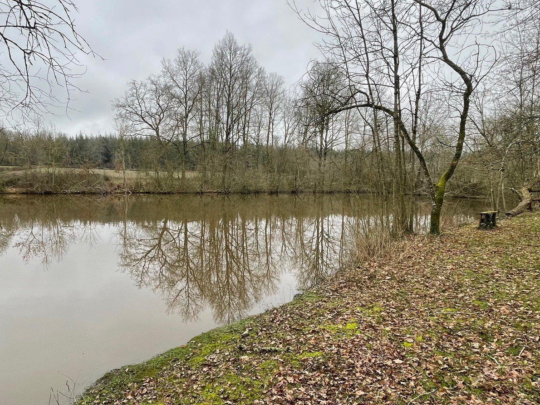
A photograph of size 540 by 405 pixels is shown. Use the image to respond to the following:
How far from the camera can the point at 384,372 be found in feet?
14.8

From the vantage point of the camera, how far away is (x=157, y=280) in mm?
10364

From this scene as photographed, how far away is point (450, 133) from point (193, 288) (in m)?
23.3

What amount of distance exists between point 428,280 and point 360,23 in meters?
9.53

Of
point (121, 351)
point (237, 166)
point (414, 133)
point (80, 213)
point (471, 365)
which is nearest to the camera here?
point (471, 365)

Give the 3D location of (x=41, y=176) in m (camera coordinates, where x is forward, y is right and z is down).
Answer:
(33.11, -23.18, -2.57)

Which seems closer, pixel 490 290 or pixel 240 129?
pixel 490 290

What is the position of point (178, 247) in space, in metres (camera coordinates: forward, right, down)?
(14.93, -4.17, 2.07)

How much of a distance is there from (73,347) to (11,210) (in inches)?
927

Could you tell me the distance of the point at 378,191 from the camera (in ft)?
58.1

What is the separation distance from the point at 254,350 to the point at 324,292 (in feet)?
12.0

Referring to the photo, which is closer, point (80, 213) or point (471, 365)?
point (471, 365)

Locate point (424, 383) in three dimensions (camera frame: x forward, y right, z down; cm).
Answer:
(421, 186, 222)

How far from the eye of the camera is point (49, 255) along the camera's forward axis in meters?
12.8

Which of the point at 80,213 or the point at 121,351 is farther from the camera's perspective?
the point at 80,213

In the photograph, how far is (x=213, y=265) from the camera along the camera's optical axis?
12.5m

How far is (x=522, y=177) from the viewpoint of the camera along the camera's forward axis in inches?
908

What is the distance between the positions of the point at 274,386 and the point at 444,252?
815cm

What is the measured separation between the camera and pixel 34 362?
5456 millimetres

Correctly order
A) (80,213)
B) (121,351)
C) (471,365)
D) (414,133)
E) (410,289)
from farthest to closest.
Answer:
1. (80,213)
2. (414,133)
3. (410,289)
4. (121,351)
5. (471,365)

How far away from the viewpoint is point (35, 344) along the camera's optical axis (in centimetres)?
602

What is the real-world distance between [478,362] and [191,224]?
17117 mm

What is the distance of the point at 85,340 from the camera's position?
249 inches
